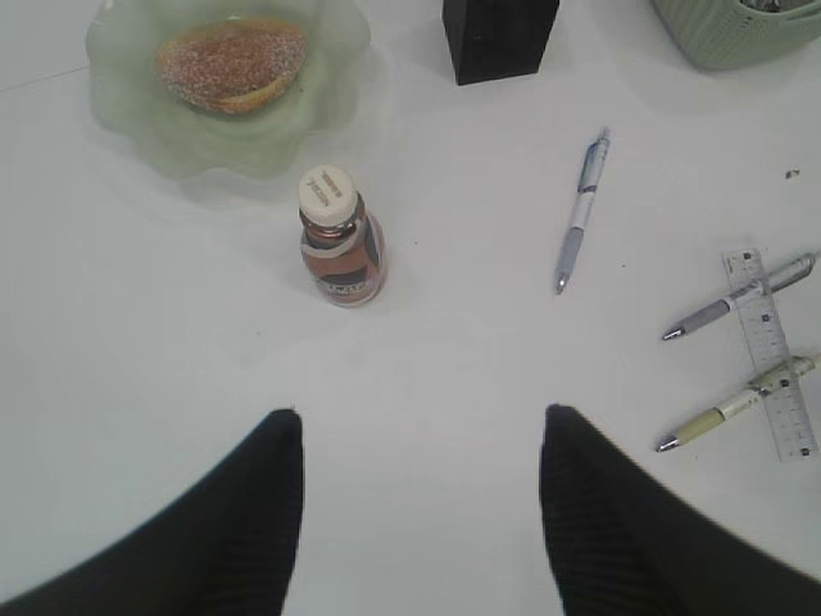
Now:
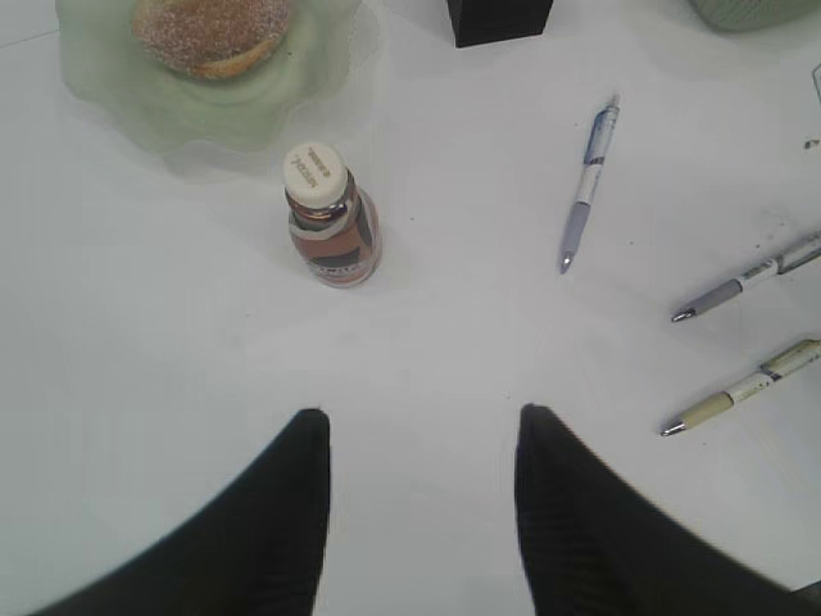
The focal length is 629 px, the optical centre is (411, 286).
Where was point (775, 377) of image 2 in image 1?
[763, 393]
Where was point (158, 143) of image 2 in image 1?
[179, 170]
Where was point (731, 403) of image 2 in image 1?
[722, 419]
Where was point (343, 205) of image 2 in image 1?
[352, 225]
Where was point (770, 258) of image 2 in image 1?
[756, 280]
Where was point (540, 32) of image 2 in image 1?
[535, 72]
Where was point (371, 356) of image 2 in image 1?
[376, 372]
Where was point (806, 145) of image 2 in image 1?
[787, 175]
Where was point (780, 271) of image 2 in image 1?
[766, 292]
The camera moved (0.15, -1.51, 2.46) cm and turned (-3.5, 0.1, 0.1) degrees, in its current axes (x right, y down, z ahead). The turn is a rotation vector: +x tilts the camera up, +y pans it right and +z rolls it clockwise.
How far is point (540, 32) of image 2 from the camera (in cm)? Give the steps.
In image 1: (535, 72)
Lens distortion: small
With the camera's turn undone = (535, 72) rotated by (3.5, -0.1, -0.1) degrees = (536, 28)
Shift in x = 536 - 540 = -4 px, too small to triangulate
Depth by eye ≈ 51.2 cm
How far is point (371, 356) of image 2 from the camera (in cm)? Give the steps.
In image 1: (376, 372)
Lens distortion: small
With the camera's turn undone = (376, 372) rotated by (3.5, -0.1, -0.1) degrees = (375, 333)
Shift in y = 333 - 356 = -23 px
Pixels from centre = 333 - 286 = 47 px
Depth = (focal length × move down - pixels from centre × move ahead) / shift = (629 × (-1.51) - 47 × 2.46) / (-23) = (-949.79 - 115.62) / (-23) = -1065.41 / (-23) = 46.3 cm
